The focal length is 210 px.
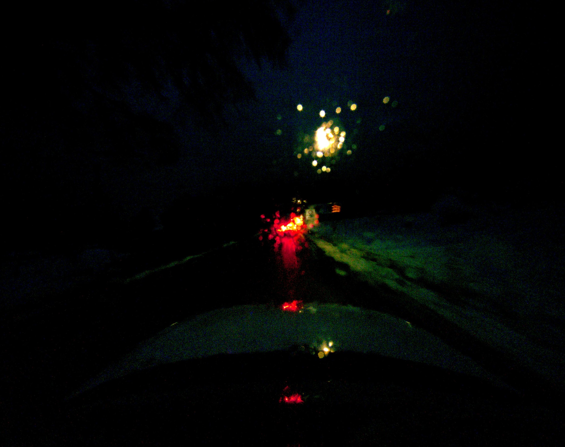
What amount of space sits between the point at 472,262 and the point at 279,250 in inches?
337

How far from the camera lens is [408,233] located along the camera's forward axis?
18638mm

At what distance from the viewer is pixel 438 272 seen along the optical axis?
7.10m

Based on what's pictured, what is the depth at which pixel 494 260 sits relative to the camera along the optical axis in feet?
25.3

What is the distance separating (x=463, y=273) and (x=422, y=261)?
188cm

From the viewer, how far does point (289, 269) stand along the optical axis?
7.25m

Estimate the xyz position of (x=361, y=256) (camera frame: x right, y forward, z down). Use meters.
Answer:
(3.11, 8.75, 1.41)

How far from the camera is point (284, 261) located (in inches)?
345

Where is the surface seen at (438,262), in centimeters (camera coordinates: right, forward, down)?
(614, 857, 159)

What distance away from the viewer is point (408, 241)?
1470 centimetres

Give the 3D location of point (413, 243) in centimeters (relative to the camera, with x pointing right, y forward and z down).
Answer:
(819, 1361, 131)

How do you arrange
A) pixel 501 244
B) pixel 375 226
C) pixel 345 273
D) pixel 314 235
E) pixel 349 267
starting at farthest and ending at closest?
pixel 375 226
pixel 314 235
pixel 501 244
pixel 349 267
pixel 345 273

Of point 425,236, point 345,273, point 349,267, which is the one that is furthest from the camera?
point 425,236

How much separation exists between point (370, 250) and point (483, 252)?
5004 millimetres

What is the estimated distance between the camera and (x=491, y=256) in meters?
8.32

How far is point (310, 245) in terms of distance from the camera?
28.9 meters

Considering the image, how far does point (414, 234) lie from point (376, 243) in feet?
15.8

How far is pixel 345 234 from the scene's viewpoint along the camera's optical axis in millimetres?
25439

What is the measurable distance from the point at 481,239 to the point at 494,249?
3043 millimetres

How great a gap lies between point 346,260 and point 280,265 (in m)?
2.59

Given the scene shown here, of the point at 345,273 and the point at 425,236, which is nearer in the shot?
the point at 345,273

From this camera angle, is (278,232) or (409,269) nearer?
(409,269)

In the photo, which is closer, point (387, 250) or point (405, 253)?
point (405, 253)
